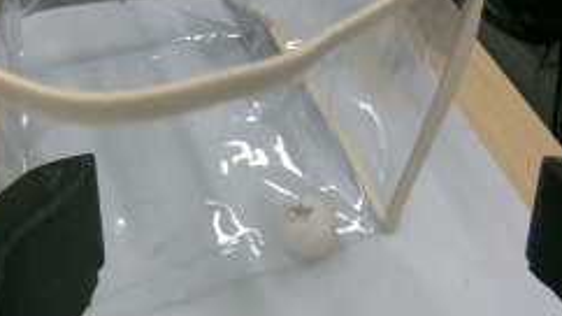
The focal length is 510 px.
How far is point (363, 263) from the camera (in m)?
0.341
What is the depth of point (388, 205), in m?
0.370
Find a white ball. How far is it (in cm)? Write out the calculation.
Position in the image: (305, 226)
Opposite edges: (293, 201), (321, 257)
Size in the image = √((321 - 293)² + (257 - 201)²) = 63 px
True size ≈ 4.1 cm
Depth = focal length · true size / size in the image = 510 · 4.1 / 63 = 33.2 cm
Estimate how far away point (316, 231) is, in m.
0.316
